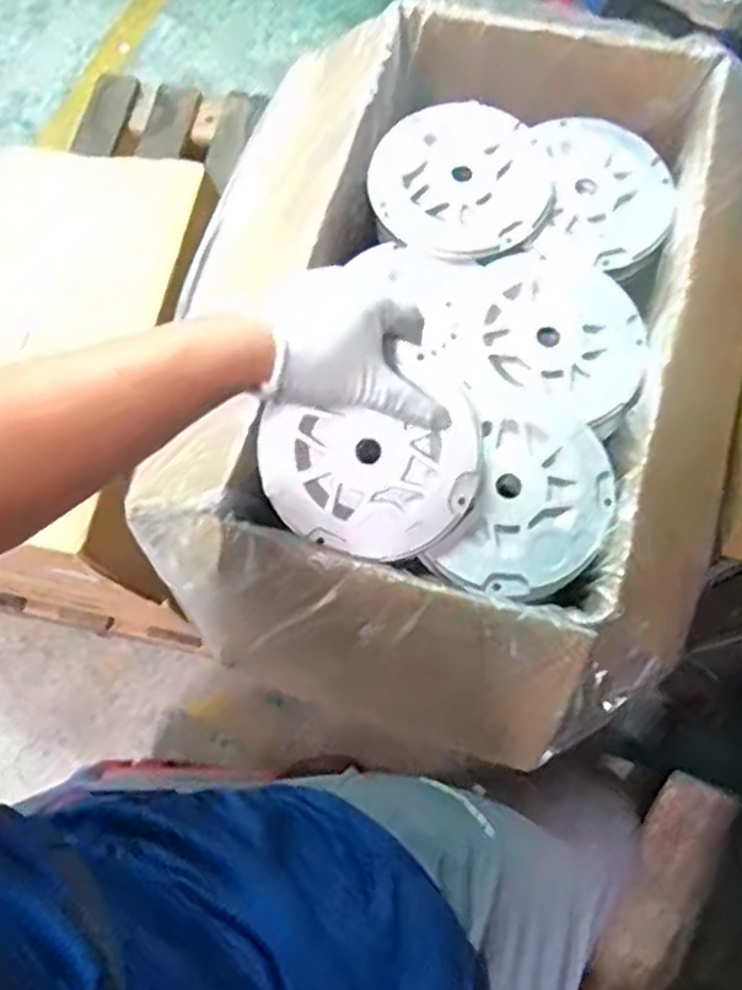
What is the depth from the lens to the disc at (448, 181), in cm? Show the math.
Edges: (366, 181), (553, 181)
Actual size parallel to the image plane ≈ 14.3 cm
Size in the image = 553 - 366 = 187 px
Focal length ≈ 780 px
Depth = focal length · actual size / size in the image = 780 · 14.3 / 187 = 59.6 cm
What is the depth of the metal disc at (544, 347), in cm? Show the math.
Edges: (481, 268), (645, 368)
Actual size parallel to the image plane ≈ 13.6 cm
Size in the image = √((645 - 481)² + (368 - 268)²) = 192 px
Depth = focal length · actual size / size in the image = 780 · 13.6 / 192 = 55.2 cm
